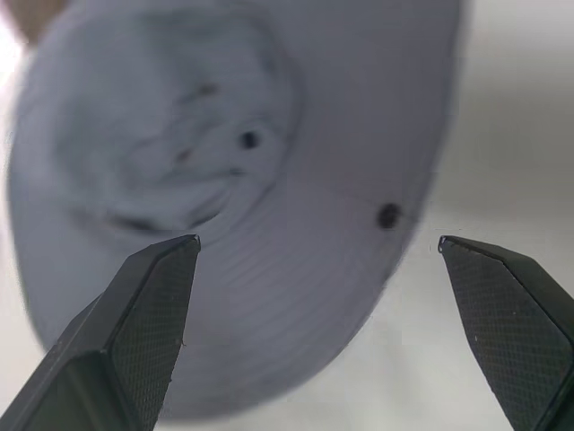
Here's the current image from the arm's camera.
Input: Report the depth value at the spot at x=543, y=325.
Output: Roughly 6.2cm
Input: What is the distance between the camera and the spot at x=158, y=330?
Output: Roughly 7.2cm
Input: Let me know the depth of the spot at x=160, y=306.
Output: Roughly 7.3cm
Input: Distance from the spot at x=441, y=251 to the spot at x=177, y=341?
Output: Roughly 7.6cm
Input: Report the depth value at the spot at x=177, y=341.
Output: Roughly 8.3cm
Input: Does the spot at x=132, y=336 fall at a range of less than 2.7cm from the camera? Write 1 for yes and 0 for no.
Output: 0
